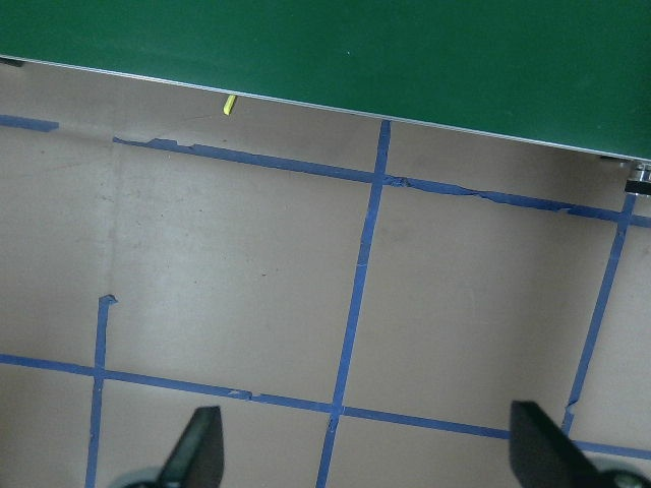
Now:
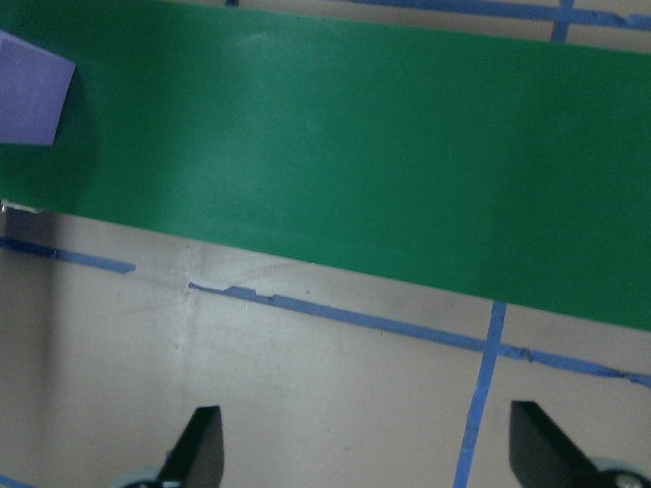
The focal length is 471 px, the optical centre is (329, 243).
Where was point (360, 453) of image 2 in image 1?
[276, 278]
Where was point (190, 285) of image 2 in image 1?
[114, 139]
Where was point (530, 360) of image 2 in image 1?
[408, 186]
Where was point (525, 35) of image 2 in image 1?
out of view
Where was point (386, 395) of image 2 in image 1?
[295, 226]
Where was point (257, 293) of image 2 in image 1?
[178, 143]
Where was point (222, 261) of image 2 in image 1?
[143, 115]
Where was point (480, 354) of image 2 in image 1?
[369, 185]
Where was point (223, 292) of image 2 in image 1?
[146, 144]
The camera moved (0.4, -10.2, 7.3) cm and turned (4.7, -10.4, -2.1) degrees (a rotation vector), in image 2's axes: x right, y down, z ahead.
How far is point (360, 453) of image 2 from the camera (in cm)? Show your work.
Same point in image 1: (276, 278)
Lens distortion: small
With the camera's turn undone = (276, 278) rotated by (-4.7, 10.4, 2.1) degrees = (360, 317)
Parallax in y = 317 − 453 = -136 px
Pixels from centre = 317 − 243 = 74 px
Depth = (focal length × move down − pixels from centre × move ahead) ÷ parallax = (471 × (-10.2) − 74 × 7.3) ÷ (-136) = (-4804.2 − 540.2) ÷ (-136) = -5344.4 ÷ (-136) = 39.3 cm
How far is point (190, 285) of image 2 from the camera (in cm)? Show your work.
Same point in image 1: (114, 139)
Lens distortion: small
With the camera's turn undone = (114, 139) rotated by (-4.7, 10.4, 2.1) degrees = (216, 178)
Parallax in y = 178 − 285 = -107 px
Pixels from centre = 178 − 243 = -65 px
Depth = (focal length × move down − pixels from centre × move ahead) ÷ parallax = (471 × (-10.2) − (-65) × 7.3) ÷ (-107) = (-4804.2 − (-474.5)) ÷ (-107) = -4329.7 ÷ (-107) = 40.5 cm
